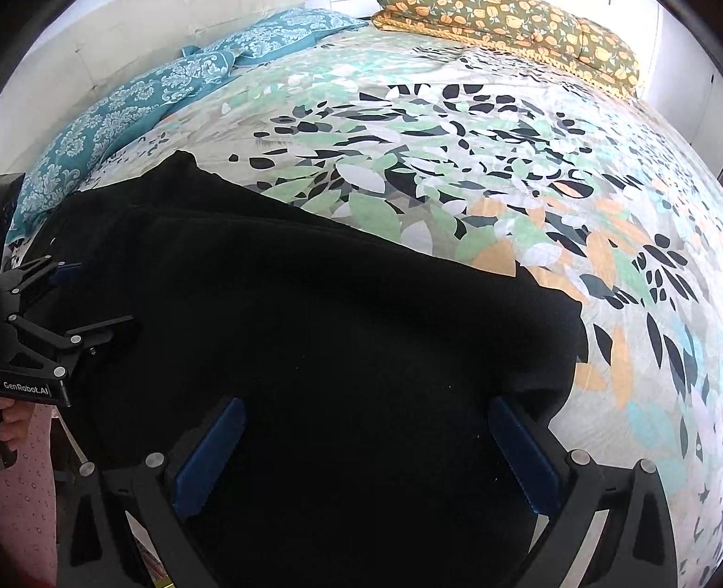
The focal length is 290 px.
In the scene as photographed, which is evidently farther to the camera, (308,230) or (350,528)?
(308,230)

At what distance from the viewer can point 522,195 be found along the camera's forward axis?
187 mm

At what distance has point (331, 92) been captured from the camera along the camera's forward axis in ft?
1.156

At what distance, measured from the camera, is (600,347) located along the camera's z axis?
0.374 ft

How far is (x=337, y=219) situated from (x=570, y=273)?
0.150 meters

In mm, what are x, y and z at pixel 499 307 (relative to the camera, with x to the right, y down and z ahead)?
(55, 5, 105)

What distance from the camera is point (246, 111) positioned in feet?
1.166

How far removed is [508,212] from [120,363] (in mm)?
262

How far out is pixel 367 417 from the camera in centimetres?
10.0

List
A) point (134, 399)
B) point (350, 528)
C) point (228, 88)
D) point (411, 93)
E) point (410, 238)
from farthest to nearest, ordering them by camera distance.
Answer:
1. point (228, 88)
2. point (411, 93)
3. point (410, 238)
4. point (134, 399)
5. point (350, 528)

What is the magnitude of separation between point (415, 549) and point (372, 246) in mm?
123

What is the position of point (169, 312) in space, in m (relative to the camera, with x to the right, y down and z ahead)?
(-0.103, 0.008, 0.131)

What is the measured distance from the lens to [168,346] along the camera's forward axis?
121 mm

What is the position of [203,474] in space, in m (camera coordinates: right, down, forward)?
(-0.046, 0.051, 0.062)

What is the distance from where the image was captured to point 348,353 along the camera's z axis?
0.112 m

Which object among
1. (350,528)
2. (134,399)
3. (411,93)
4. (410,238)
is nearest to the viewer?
(350,528)

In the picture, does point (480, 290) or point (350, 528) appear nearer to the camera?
point (350, 528)

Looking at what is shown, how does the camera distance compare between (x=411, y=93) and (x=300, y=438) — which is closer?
(x=300, y=438)

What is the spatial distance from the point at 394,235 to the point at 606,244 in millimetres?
166

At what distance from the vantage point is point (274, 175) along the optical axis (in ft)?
0.725

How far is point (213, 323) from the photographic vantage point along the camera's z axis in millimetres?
124

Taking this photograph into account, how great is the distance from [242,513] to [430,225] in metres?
0.177

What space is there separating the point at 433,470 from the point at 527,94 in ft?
1.715
